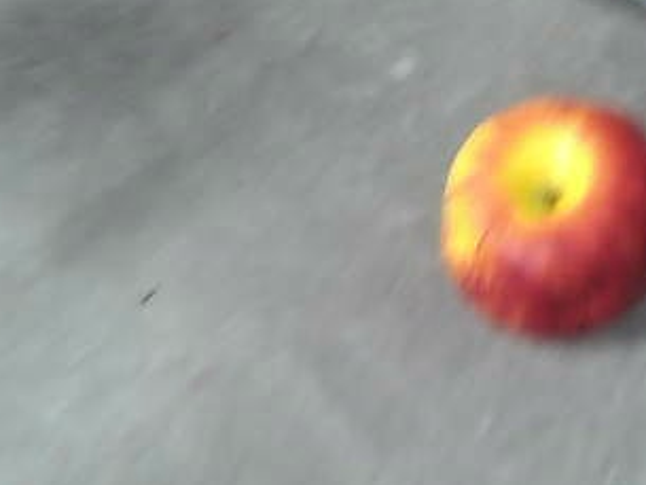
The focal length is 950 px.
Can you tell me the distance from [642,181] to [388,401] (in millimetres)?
113

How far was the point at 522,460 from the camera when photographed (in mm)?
309

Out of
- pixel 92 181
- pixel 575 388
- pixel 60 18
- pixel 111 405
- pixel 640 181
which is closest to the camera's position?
pixel 640 181

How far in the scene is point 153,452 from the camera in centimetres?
34.2

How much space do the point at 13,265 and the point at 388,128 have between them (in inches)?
6.37

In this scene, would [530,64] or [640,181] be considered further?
[530,64]

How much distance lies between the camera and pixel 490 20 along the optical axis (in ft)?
1.29

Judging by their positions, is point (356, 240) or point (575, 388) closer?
point (575, 388)

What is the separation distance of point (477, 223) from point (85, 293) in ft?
0.56

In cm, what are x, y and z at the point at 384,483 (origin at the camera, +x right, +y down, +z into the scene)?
(2.1, 8.2, 31.6)

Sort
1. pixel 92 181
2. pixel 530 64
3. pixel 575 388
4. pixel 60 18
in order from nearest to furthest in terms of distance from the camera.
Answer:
pixel 575 388 < pixel 530 64 < pixel 92 181 < pixel 60 18

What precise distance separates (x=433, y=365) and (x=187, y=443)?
0.305 ft

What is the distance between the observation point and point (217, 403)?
0.34 meters

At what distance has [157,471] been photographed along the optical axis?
33.8 centimetres

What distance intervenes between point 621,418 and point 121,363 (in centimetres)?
18.3

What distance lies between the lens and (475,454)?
31.4cm

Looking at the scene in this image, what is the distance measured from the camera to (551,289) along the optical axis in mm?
282

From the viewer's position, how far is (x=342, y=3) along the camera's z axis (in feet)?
1.37

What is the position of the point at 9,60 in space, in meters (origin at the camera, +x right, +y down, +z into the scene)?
(-0.141, -0.081, 0.448)

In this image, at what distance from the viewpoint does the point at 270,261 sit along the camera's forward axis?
1.204 ft

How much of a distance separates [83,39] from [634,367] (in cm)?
28.0

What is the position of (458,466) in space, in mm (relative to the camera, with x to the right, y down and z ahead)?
(45, 75, 313)

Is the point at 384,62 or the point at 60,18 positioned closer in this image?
the point at 384,62
